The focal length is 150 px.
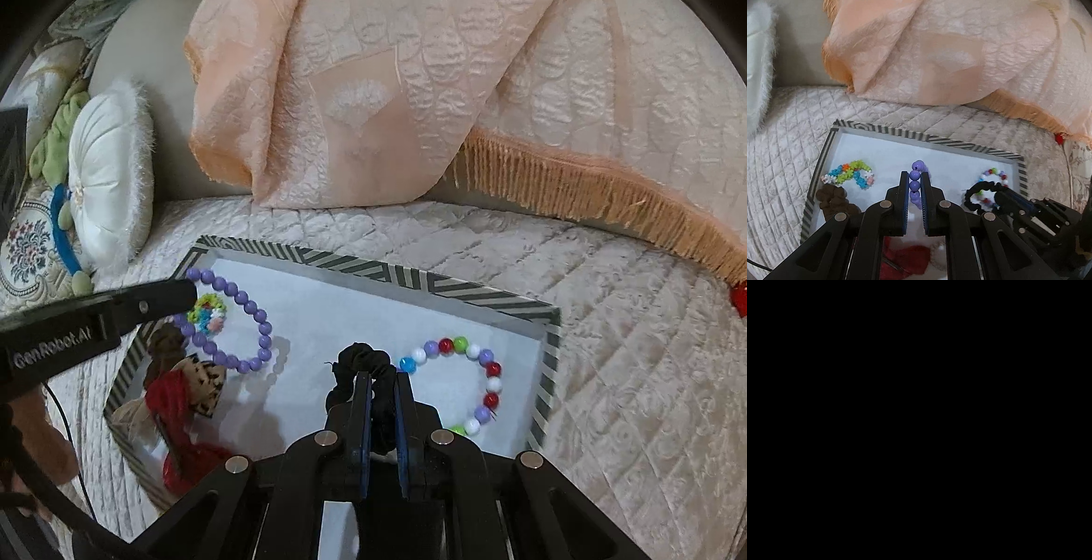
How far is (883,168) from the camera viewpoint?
20.8 cm

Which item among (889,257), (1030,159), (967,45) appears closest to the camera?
(889,257)

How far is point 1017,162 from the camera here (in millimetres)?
225

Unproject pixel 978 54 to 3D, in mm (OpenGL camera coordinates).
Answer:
(91, 129, -181)

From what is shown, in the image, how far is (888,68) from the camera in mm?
234

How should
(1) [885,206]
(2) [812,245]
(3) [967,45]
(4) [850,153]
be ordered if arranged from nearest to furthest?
(2) [812,245], (1) [885,206], (3) [967,45], (4) [850,153]

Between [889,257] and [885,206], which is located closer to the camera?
[885,206]

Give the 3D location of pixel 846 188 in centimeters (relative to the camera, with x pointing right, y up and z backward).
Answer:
(-10.5, -7.0, -18.6)

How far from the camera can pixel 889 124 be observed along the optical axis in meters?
0.251

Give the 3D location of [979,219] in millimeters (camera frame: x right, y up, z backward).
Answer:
(33, -43, -67)

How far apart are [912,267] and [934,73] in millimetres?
292

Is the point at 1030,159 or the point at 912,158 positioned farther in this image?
the point at 1030,159

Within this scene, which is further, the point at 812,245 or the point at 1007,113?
the point at 1007,113

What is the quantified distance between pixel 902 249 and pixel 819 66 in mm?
399

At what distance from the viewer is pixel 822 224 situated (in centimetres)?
15.2

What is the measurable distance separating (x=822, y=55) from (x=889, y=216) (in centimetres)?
24.5

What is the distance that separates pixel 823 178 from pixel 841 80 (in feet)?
0.623

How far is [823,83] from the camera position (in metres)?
0.296

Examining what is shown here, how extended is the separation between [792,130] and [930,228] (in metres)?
0.315

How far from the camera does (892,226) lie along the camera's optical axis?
0.207 ft

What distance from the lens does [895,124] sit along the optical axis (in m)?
0.253

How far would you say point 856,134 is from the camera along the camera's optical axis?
0.223 meters

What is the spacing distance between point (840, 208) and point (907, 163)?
119 millimetres
